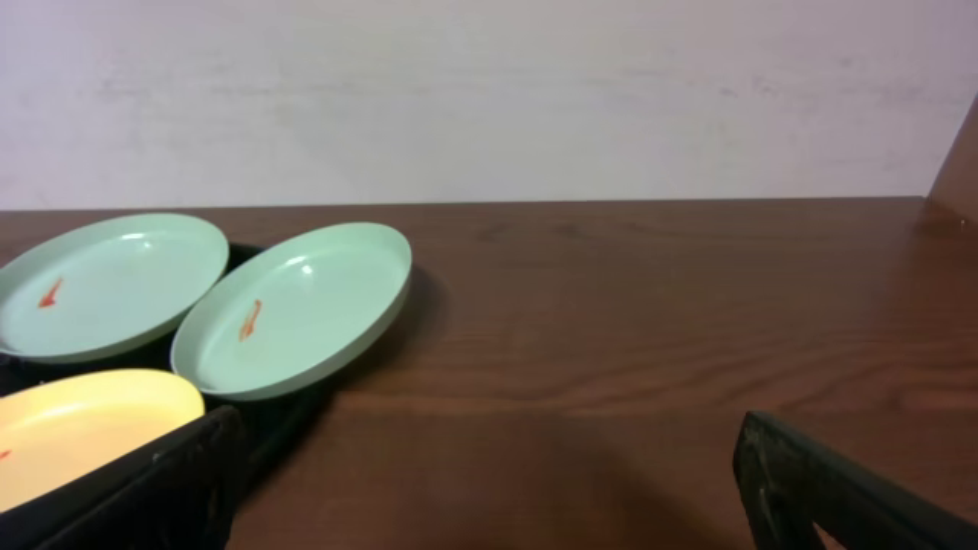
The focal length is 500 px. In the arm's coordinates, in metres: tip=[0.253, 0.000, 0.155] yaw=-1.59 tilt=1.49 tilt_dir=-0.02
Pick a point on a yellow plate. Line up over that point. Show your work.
Yellow plate: at (77, 420)
Where the gripper would land: below the image
Offset right in the image ~ -0.264 m
Offset up in the image ~ 0.156 m
Image right, in the arm's axes = (cos(yaw), sin(yaw)) = (cos(-1.59), sin(-1.59)) = (-0.019, -1.000)
Image up, in the arm's axes = (-sin(yaw), cos(yaw)) = (1.000, -0.019)
Move = offset right * image right + offset up * image up = -0.264 * (-0.019, -1.000) + 0.156 * (1.000, -0.019) = (0.161, 0.261) m
Goal = tip + move = (0.253, 0.000) + (0.161, 0.261) = (0.414, 0.261) m
Length of the move = sqrt(0.161**2 + 0.261**2) = 0.307 m
Lined up before moving (within 0.02 m)? 0.307 >= 0.02, so no
